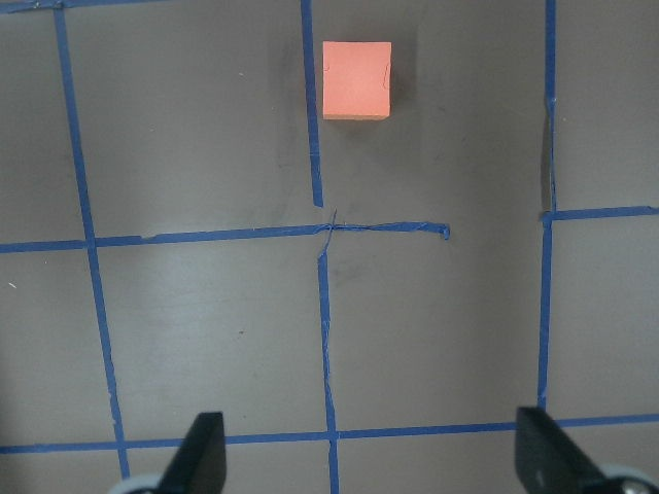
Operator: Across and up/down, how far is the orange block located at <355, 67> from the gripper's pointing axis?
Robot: Right: 0.006 m, then up: 0.188 m.
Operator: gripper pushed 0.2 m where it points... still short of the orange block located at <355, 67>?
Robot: Yes.
